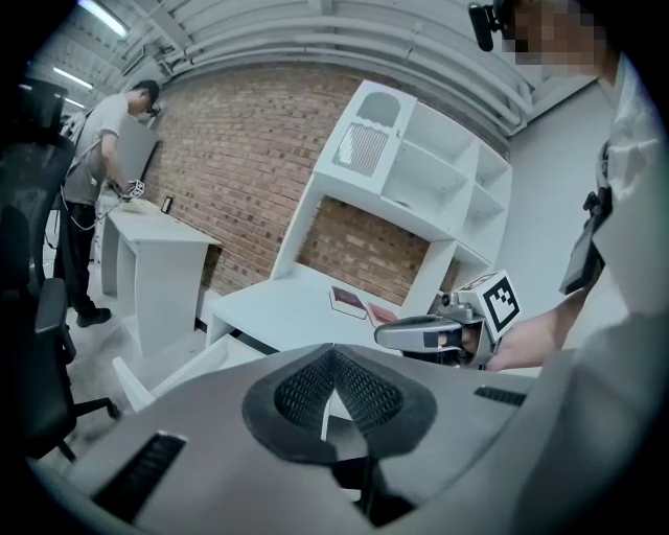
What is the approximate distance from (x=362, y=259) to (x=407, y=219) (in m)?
0.354

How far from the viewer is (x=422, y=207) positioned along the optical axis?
2.697 ft

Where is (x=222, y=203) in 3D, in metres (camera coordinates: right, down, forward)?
(-0.793, -0.464, 0.954)

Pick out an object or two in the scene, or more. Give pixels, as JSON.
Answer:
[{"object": "person", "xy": [98, 188]}]

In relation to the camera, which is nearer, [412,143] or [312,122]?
[412,143]

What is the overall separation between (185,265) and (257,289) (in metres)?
0.630

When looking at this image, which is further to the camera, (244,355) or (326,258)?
(326,258)

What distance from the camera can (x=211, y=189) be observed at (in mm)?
946

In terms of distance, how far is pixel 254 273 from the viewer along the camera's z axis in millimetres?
998

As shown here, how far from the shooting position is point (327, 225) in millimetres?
934

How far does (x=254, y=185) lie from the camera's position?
933mm

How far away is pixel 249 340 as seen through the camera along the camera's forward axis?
481 mm

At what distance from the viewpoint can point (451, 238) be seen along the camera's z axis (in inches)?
24.82

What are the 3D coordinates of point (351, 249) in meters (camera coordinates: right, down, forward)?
(0.117, -0.111, 0.942)

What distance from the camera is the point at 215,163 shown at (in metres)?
0.923

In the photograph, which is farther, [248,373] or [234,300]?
[234,300]

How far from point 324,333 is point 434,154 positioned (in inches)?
45.42

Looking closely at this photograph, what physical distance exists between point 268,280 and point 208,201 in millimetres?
913
